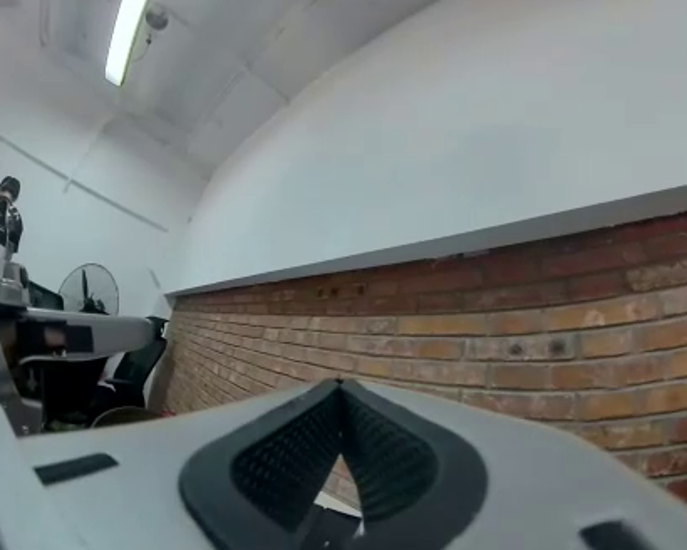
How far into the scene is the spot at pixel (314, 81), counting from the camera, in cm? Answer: 169.8 cm.
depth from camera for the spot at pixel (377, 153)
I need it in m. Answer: 0.798 m.
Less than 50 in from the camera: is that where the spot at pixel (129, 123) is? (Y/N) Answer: N.
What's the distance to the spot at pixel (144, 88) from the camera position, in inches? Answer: 72.0 in.
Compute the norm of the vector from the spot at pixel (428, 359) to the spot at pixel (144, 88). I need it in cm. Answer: 339.0 cm.
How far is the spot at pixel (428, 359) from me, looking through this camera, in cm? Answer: 59.6 cm.
